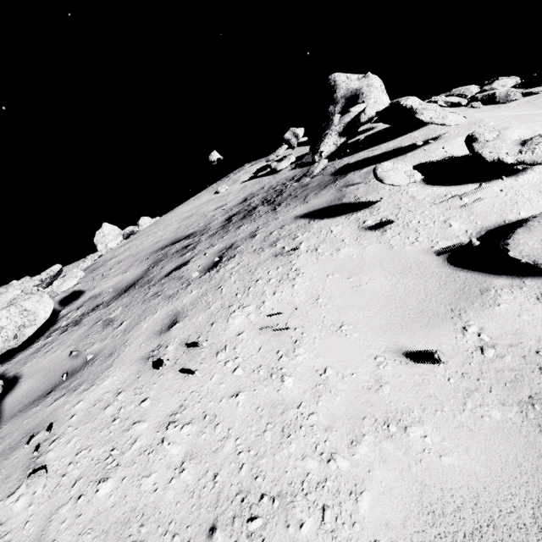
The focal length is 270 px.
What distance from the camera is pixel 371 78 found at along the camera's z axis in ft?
37.6

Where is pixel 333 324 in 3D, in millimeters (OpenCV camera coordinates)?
(516, 446, 2248)

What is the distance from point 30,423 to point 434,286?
3681 mm

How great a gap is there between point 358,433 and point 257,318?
1.32 metres

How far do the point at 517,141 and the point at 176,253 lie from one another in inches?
225

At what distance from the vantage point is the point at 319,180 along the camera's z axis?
625cm

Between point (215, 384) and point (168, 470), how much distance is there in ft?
1.95

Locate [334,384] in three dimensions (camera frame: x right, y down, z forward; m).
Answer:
(0.41, 0.74, 1.77)

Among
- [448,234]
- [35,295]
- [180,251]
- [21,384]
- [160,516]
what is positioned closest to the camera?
[160,516]

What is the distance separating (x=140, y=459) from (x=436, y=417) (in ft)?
5.70

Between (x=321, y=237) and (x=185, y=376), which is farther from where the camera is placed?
(x=321, y=237)

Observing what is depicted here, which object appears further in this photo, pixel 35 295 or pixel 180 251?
pixel 180 251

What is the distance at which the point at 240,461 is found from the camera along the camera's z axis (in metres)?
1.49

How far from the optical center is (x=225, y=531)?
4.06ft

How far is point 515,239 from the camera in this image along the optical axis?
6.94ft

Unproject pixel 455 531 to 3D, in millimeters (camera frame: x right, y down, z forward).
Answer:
(706, 998, 1039)

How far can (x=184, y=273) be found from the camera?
4367 millimetres

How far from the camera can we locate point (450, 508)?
110 centimetres

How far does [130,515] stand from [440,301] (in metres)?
2.42

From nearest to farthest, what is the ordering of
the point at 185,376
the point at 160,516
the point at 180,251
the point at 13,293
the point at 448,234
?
the point at 160,516 < the point at 185,376 < the point at 448,234 < the point at 13,293 < the point at 180,251

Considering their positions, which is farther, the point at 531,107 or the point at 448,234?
the point at 531,107

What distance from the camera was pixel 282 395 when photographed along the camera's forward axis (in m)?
1.79

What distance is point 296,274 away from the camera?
115 inches
